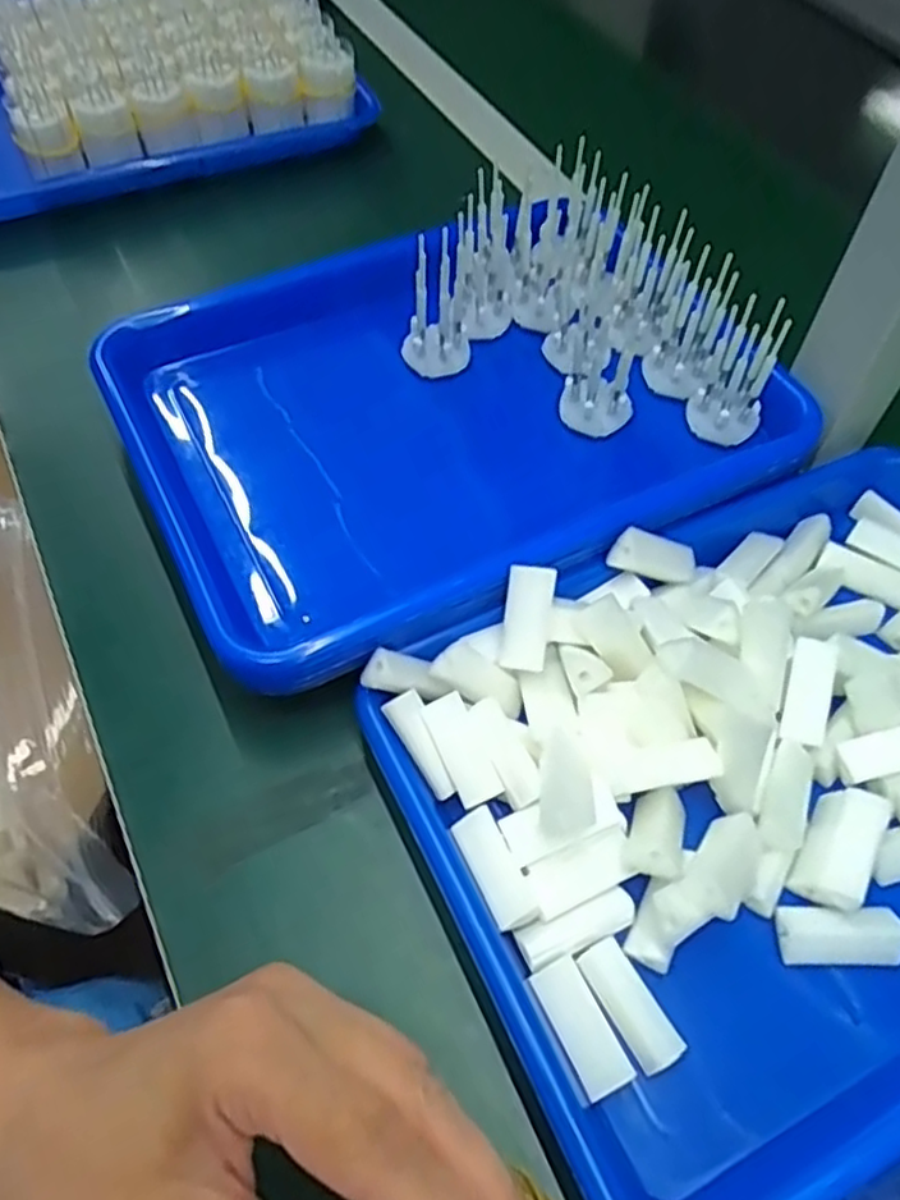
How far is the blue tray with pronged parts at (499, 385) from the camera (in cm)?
42.7
